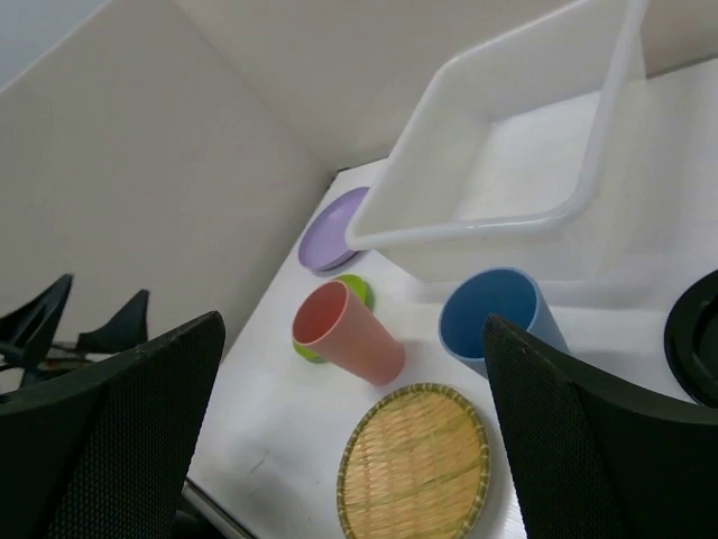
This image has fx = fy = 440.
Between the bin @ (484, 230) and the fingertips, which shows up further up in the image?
the bin @ (484, 230)
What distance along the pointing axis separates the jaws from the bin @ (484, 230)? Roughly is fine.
206 mm
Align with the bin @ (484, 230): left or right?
right
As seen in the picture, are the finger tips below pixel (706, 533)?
no
